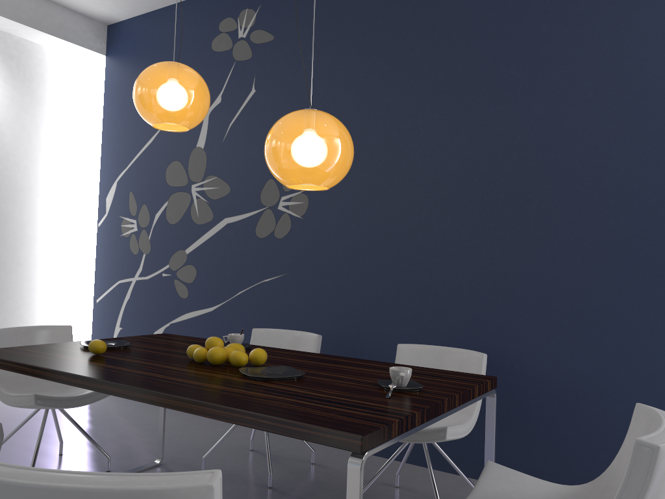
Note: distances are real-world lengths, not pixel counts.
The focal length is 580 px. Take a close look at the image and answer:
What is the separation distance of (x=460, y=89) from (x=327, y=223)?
1.26 meters

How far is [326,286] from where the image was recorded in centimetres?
405

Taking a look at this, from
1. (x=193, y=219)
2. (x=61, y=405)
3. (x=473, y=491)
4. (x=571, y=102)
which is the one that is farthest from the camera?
(x=193, y=219)

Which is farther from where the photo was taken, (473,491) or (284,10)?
(284,10)

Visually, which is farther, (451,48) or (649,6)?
(451,48)

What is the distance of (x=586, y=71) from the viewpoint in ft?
10.4

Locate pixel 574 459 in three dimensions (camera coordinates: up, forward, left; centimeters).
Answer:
(-113, 312, -131)

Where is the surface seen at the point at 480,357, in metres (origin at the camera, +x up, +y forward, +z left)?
(-0.56, 2.98, -0.77)

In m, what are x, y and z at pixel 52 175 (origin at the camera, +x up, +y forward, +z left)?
(0.70, 5.46, 2.65)

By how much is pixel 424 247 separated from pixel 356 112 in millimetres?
1081

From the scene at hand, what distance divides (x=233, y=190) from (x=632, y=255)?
9.42 feet

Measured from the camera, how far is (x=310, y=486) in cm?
319

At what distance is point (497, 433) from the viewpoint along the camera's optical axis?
3345mm

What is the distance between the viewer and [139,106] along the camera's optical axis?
8.71 ft

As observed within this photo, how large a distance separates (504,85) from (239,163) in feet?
6.93

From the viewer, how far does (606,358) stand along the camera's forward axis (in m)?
3.06

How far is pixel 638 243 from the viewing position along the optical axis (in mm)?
3002

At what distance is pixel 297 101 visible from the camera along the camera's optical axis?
4272 mm

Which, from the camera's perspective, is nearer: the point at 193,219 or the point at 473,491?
the point at 473,491

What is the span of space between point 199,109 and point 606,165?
7.05 ft

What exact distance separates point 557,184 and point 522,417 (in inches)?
52.5

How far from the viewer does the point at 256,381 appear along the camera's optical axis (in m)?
2.12

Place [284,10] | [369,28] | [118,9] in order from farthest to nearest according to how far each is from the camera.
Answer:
[118,9] → [284,10] → [369,28]
